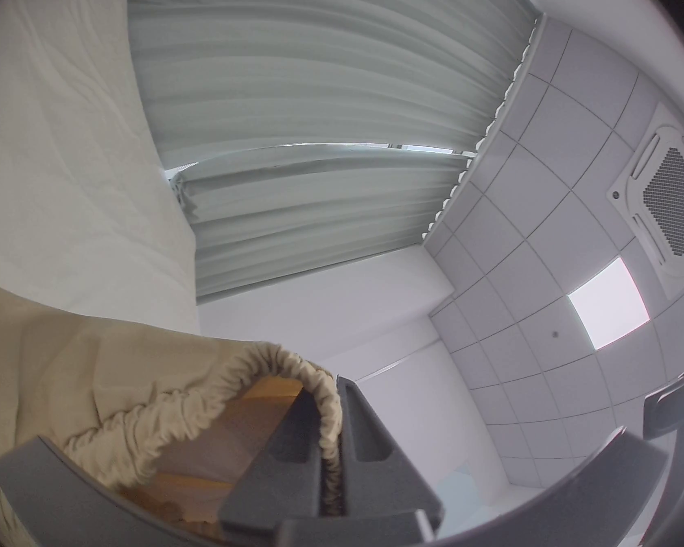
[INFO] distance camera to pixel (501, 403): 2.10 meters
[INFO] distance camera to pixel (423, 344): 2.84 meters
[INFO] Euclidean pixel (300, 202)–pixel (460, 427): 3.46 meters
